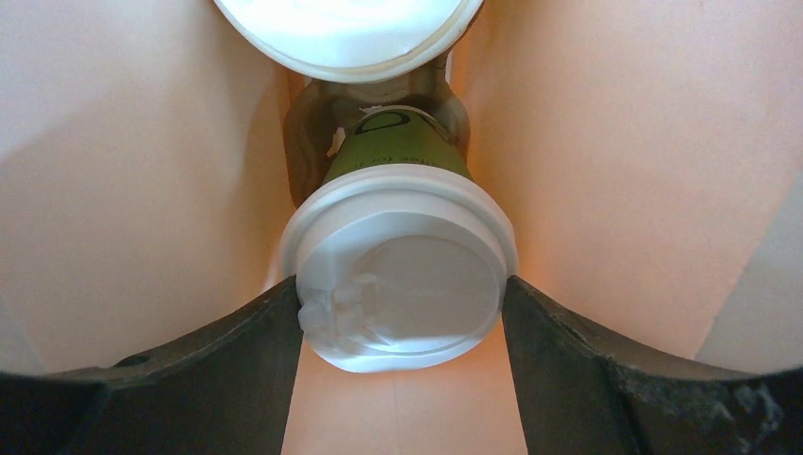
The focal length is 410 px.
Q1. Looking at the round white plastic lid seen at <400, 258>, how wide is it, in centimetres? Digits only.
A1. 7.2

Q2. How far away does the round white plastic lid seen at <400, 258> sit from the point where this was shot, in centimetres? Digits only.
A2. 12.7

